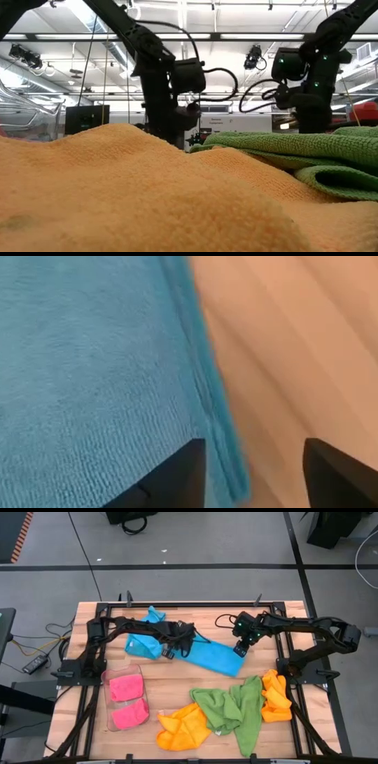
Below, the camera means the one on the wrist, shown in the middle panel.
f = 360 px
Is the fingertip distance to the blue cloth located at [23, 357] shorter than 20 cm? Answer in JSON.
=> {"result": true}
